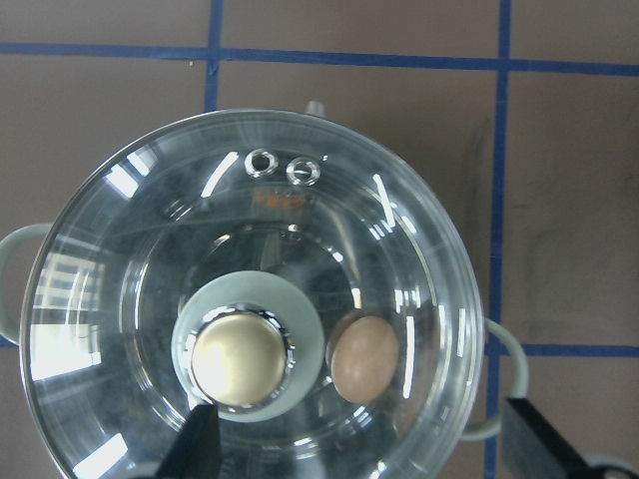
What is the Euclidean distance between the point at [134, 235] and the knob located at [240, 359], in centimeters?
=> About 12.0 centimeters.
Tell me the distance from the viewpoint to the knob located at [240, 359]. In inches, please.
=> About 7.2 inches.
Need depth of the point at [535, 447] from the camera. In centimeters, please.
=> About 12.1 centimeters.
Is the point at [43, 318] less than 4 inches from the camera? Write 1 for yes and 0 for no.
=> 0
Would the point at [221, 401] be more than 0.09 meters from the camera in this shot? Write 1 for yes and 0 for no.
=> 1
